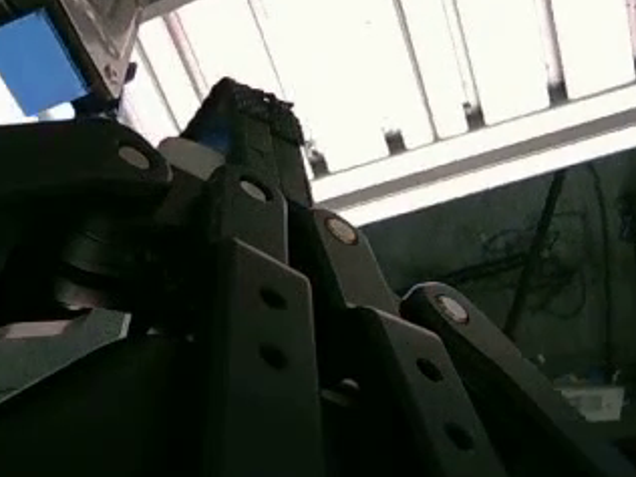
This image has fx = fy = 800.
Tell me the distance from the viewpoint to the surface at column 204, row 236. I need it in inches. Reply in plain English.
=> From the viewpoint of this photo, the surface at column 204, row 236 is 4.2 inches away.
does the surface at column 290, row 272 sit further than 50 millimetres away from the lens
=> yes
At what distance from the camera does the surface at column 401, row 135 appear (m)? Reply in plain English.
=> The surface at column 401, row 135 has a depth from the camera of 0.408 metres.
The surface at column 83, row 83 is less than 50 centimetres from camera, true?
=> yes
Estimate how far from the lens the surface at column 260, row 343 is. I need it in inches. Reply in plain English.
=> The surface at column 260, row 343 appears at a camera distance of 3.4 inches.
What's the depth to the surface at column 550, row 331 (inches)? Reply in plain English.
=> The camera is separated from the surface at column 550, row 331 by 64.2 inches.
